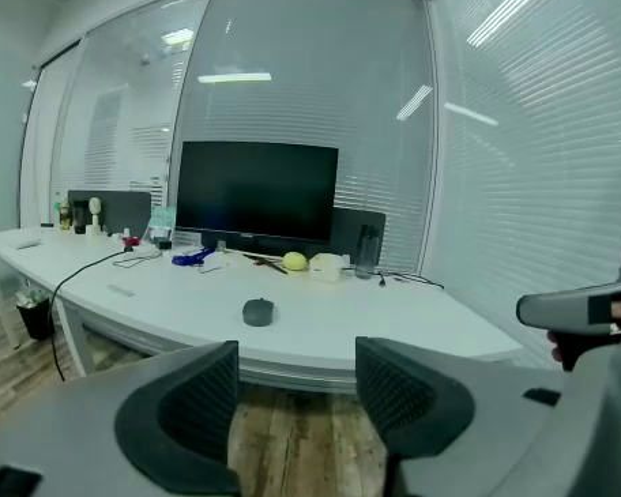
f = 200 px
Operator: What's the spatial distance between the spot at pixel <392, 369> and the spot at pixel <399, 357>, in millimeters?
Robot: Close to 5 mm.
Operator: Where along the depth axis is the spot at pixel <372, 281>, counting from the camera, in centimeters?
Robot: About 73.2 cm.
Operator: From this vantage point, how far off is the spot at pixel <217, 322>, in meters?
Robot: I'd estimate 0.368 m.
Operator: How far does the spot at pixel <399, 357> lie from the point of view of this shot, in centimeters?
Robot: 6.7 cm from the camera.
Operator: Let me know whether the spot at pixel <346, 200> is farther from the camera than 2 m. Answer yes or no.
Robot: No
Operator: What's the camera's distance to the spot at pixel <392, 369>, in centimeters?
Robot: I'd say 6.5 cm.
